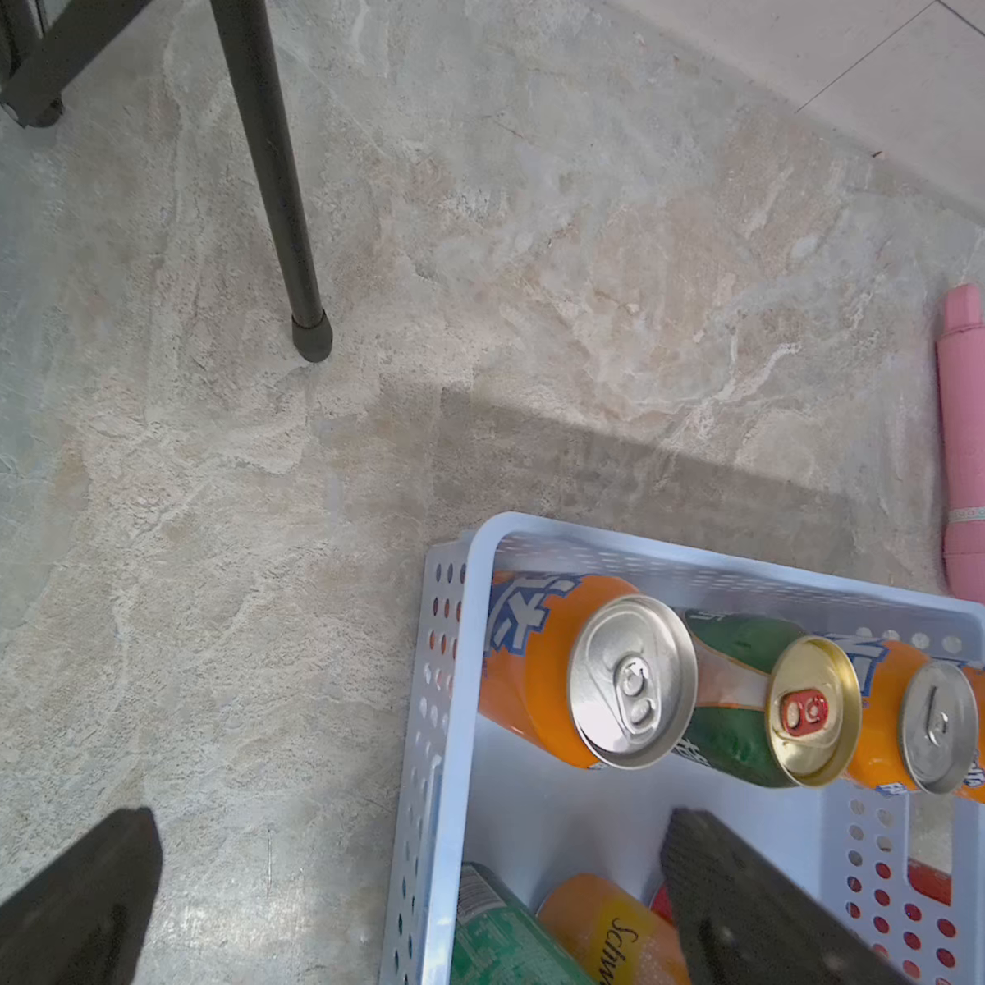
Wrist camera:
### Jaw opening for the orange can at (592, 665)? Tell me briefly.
Something like 73 mm.

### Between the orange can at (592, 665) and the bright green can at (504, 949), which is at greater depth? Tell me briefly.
Farther: the bright green can

